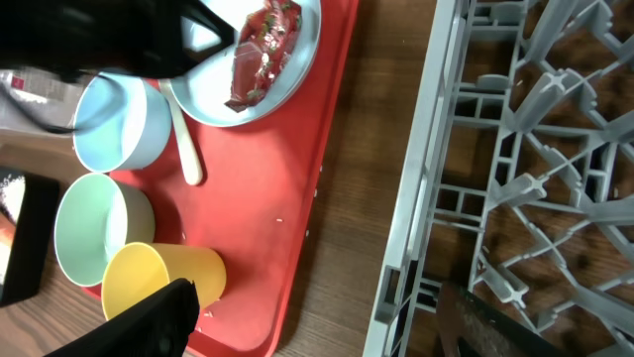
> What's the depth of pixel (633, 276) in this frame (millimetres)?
Estimated at 197 millimeters.
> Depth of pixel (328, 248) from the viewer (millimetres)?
283 millimeters, roughly.
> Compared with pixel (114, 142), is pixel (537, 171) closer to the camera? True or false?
True
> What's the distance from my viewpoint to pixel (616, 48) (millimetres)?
Pixel (616, 48) sits about 213 millimeters away.
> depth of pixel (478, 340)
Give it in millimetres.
About 71 millimeters from the camera.
